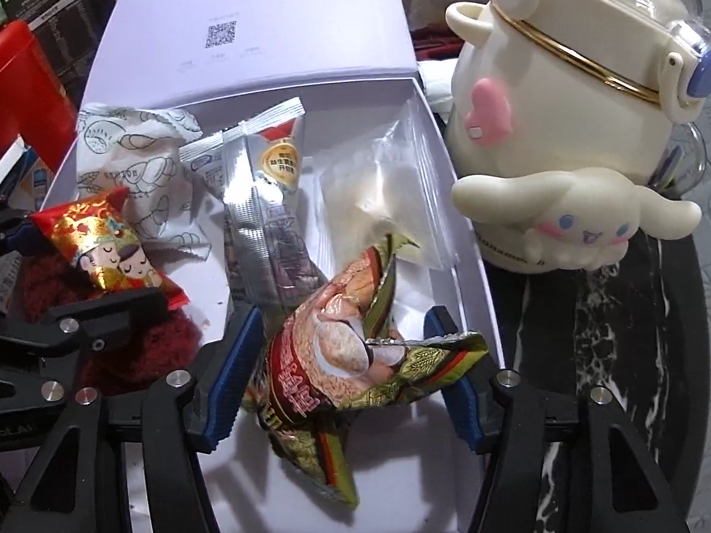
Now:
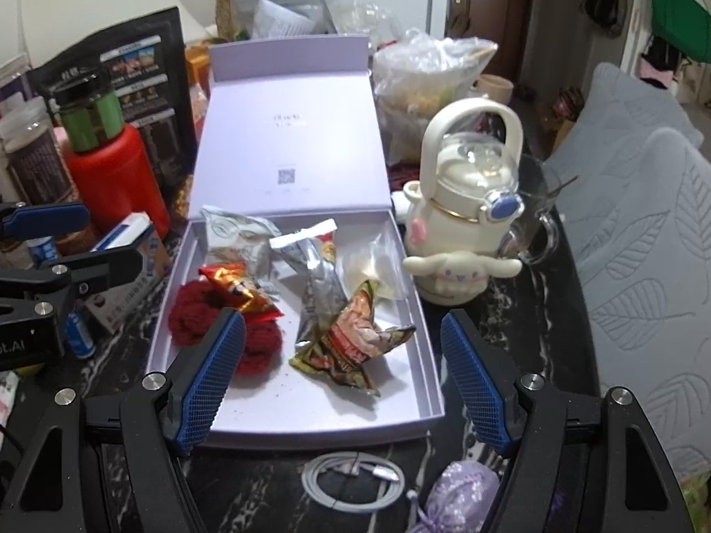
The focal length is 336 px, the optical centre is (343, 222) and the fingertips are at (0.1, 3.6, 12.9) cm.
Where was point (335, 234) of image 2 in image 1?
[301, 125]
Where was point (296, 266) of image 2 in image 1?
[214, 195]
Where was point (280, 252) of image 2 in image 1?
[191, 170]
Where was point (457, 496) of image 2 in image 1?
out of view
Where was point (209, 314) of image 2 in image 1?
[64, 302]
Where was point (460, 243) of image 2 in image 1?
[599, 148]
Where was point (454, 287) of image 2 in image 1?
[568, 255]
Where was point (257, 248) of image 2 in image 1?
[156, 165]
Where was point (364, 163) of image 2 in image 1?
[364, 5]
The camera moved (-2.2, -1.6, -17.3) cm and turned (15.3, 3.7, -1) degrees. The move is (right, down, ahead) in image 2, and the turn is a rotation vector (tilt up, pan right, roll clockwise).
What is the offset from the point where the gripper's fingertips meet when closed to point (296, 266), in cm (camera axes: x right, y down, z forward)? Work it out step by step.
In image 1: (214, 195)
Lens distortion: small
Without the rotation = (214, 195) rotated by (-15.3, -3.7, 1) degrees = (186, 283)
Shift in x = 186 - 296 = -110 px
Pixels from centre = 186 - 343 = -157 px
Depth = (focal length * move right - pixels from centre * move ahead) / shift = (336 * (-2.2) - (-157) * (-17.3)) / (-110) = (-739.2 - 2716.1) / (-110) = -3455.3 / (-110) = 31.4 cm
Right of the camera = (x - centre x) * depth / focal length = (296 - 343) * 31.4 / 336 = -4.4 cm
Down from the camera = (y - centre y) * depth / focal length = (266 - 222) * 31.4 / 336 = 4.1 cm
From the fingertips = (right, down, depth) - fingertips = (-4.4, 4.1, 31.4) - (0.1, 3.6, 12.9) = (-4.5, 0.5, 18.5) cm
If I closed now, would that point be between the fingertips? no
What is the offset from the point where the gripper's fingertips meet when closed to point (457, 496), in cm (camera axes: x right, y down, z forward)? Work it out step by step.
In image 1: out of view, so can't triangulate
Depth: about 16.4 cm
Right of the camera: about 7.9 cm
Down from the camera: about 18.9 cm
From the fingertips = (right, down, depth) - fingertips = (7.9, 18.9, 16.4) - (0.1, 3.6, 12.9) = (7.8, 15.3, 3.5) cm
If I closed now, would that point be between the fingertips? no
